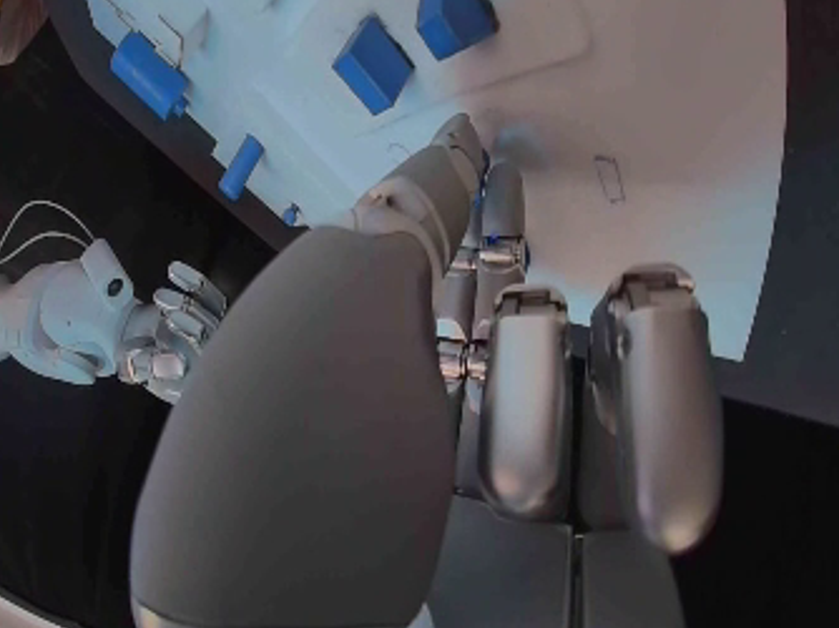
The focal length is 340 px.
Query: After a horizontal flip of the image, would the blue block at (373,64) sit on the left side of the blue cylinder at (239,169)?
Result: yes
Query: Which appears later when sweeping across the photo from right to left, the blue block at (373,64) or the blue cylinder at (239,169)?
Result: the blue cylinder
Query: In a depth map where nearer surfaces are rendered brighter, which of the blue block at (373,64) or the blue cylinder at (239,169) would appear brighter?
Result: the blue block
